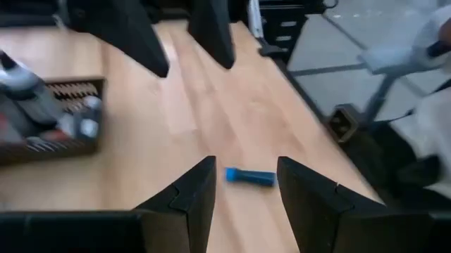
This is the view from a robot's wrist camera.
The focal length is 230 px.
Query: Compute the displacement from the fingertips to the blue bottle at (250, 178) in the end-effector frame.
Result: 1.9 cm right, 10.2 cm down and 15.4 cm forward.
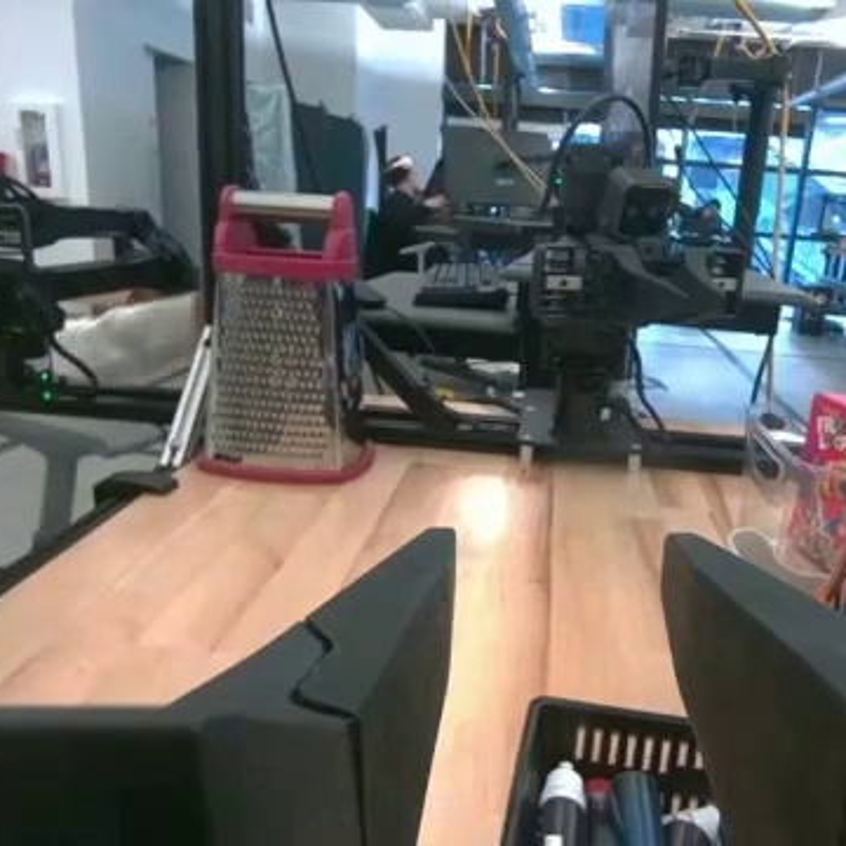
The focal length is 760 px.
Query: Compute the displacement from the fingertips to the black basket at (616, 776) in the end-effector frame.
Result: 3.3 cm right, 17.6 cm down and 13.3 cm forward.
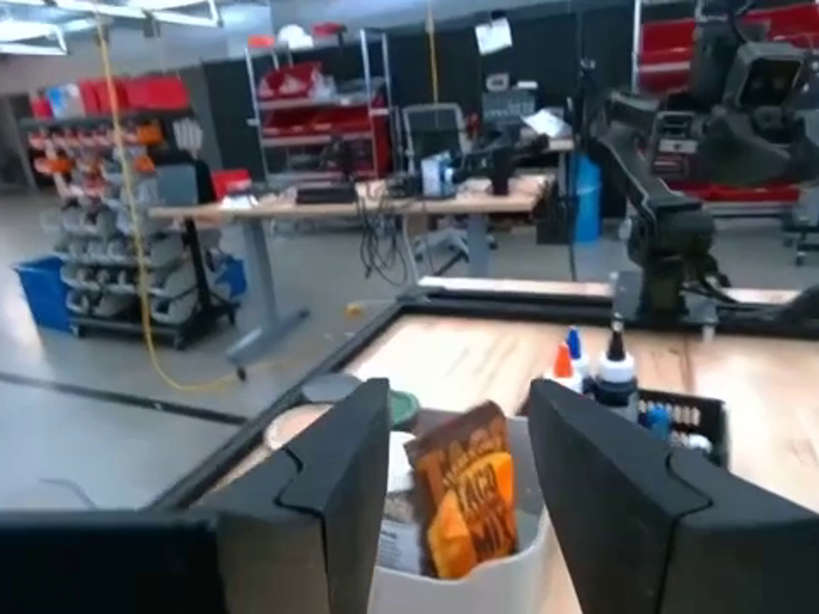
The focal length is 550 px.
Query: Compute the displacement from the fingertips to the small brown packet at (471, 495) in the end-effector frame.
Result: 2.4 cm right, 15.9 cm down and 17.4 cm forward.
